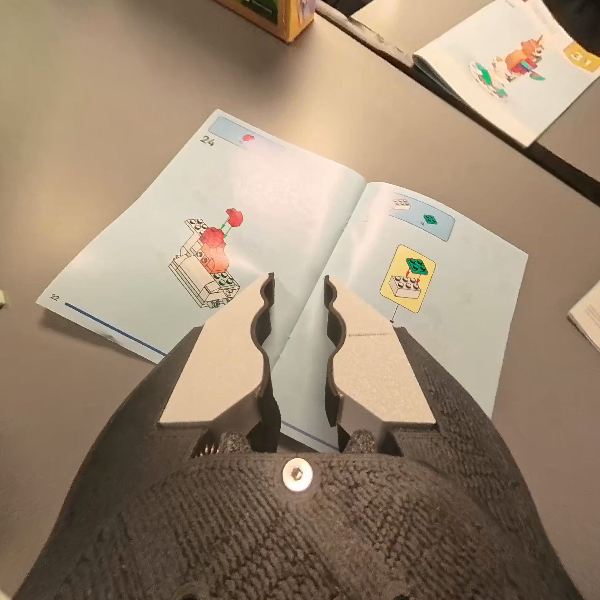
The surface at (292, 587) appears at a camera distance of 3.8 cm.
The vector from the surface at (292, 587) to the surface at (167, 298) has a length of 13.7 cm.
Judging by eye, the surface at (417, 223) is 17.3 cm from the camera.
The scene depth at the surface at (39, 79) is 17.9 cm.
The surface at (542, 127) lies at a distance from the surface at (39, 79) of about 39.6 cm.
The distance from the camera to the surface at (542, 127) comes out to 21.8 cm.
